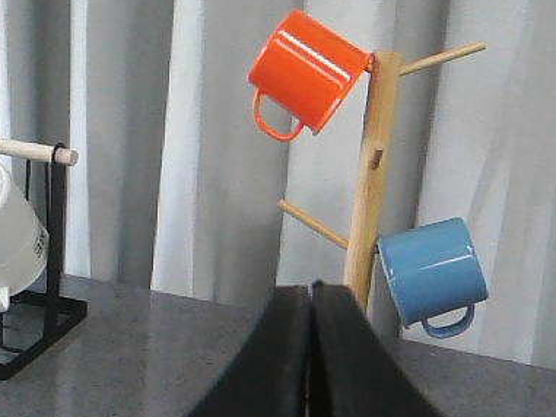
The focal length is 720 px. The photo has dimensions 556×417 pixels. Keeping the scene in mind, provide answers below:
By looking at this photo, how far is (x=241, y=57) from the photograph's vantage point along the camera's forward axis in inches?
27.99

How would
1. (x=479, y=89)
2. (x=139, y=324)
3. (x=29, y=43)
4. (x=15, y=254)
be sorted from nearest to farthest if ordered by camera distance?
1. (x=15, y=254)
2. (x=479, y=89)
3. (x=139, y=324)
4. (x=29, y=43)

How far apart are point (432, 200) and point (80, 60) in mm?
387

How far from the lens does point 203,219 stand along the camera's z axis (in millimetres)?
750

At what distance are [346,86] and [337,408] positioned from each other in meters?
0.437

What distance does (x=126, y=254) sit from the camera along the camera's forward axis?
0.815 meters

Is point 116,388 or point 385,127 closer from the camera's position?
point 385,127

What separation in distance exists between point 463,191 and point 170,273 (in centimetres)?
32.0

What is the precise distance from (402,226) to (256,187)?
0.516 ft

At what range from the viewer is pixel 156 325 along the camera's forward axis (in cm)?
70.5

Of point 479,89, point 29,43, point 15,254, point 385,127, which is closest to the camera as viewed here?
point 385,127

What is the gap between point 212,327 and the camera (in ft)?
2.336

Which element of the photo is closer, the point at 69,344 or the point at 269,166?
the point at 69,344

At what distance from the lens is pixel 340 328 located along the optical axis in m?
0.097

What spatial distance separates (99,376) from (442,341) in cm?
32.5

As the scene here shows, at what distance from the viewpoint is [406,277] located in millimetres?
530

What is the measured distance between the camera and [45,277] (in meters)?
0.665

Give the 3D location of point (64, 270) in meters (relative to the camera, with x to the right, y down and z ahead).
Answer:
(-0.233, 0.067, 0.809)

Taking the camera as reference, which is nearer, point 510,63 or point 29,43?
point 510,63

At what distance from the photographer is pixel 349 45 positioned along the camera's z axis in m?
0.513

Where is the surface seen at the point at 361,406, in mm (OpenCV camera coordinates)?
(9, 21, 79)

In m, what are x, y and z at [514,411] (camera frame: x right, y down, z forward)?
(0.199, 0.171, 0.613)

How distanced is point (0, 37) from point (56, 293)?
296 millimetres
